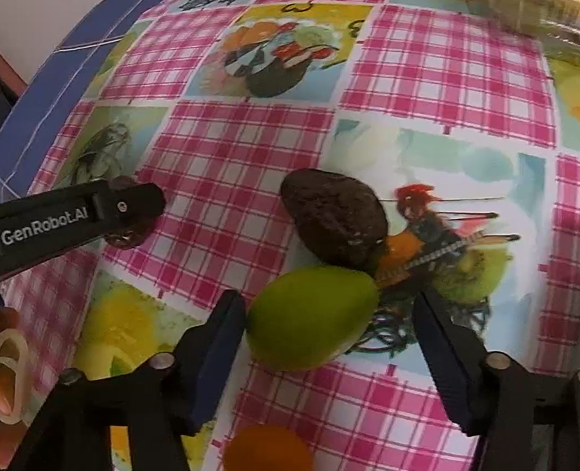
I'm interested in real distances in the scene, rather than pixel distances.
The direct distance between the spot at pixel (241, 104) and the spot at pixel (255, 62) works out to 3.9 cm.
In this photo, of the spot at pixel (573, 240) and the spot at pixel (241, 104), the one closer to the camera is the spot at pixel (573, 240).
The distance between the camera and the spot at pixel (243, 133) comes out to 18.9 cm.
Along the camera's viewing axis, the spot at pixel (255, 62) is 20.7 cm out.
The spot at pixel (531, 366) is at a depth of 10.6 cm.
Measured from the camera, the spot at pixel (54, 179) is 24.7 cm away.
